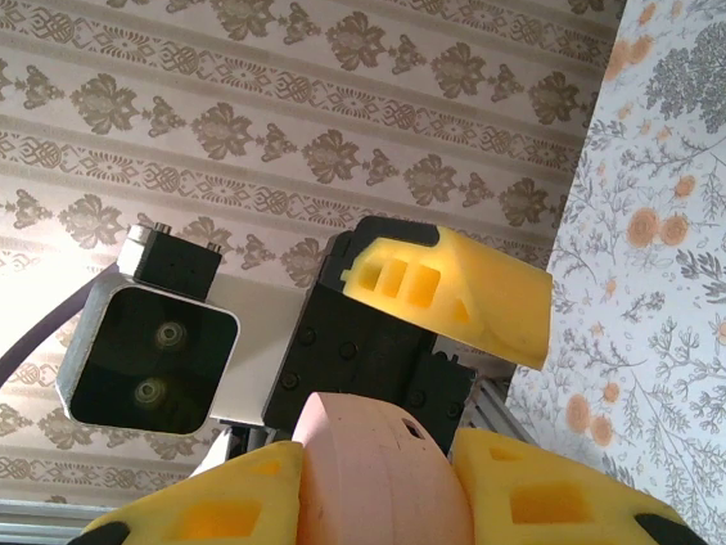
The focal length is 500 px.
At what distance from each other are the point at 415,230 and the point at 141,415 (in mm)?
97

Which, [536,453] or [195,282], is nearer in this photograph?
[536,453]

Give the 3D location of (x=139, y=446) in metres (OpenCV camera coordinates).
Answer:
(-0.310, 0.241, 0.699)

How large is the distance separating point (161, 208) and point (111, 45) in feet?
0.632

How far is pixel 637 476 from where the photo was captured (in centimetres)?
43.1

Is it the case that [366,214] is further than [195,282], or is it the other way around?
[366,214]

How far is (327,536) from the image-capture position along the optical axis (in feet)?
0.223

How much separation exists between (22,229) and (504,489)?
69.6cm

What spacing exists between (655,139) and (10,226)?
0.728 meters

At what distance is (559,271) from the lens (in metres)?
0.604

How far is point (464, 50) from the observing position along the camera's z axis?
62.9 centimetres

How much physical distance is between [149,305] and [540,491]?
0.116 meters

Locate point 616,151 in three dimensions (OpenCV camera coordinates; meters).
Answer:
(0.277, -0.133, 0.539)

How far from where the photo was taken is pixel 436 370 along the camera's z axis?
0.601ft

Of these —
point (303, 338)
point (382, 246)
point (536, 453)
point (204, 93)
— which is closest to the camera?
point (536, 453)

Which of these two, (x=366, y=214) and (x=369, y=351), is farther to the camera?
(x=366, y=214)

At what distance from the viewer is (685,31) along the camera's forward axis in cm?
46.8

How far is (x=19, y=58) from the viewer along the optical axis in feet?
1.852

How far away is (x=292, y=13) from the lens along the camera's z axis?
591mm

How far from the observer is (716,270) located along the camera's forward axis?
392 millimetres

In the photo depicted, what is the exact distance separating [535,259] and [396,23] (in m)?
0.367

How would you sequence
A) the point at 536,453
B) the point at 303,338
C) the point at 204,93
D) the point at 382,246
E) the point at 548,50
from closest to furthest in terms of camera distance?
the point at 536,453 < the point at 382,246 < the point at 303,338 < the point at 204,93 < the point at 548,50

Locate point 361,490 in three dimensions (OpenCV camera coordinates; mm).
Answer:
(0, 30, 70)
